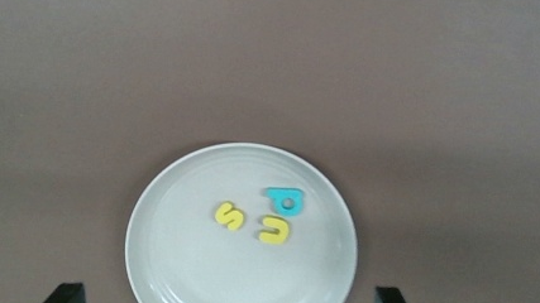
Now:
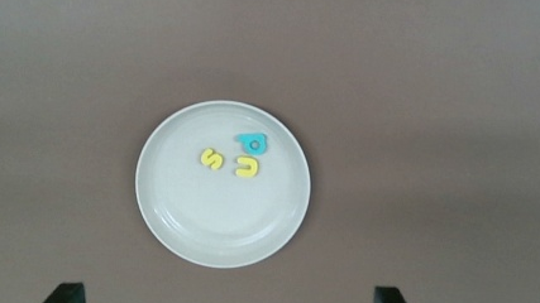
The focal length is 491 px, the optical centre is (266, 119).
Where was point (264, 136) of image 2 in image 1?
[301, 193]
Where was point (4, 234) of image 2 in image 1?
out of view
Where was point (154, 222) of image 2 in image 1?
[147, 298]
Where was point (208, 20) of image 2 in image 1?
[242, 35]
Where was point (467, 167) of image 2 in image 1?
out of view
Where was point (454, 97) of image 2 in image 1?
out of view
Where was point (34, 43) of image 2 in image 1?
[7, 43]
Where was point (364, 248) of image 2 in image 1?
out of view
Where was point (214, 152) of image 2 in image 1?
[233, 207]
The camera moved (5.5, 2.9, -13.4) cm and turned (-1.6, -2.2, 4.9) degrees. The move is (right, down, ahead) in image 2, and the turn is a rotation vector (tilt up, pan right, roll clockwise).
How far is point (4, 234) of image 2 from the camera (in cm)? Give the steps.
In image 1: out of view, so can't triangulate
Depth ≈ 60.2 cm
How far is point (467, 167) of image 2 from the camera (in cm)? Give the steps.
In image 1: out of view, so can't triangulate
Depth ≈ 56.9 cm
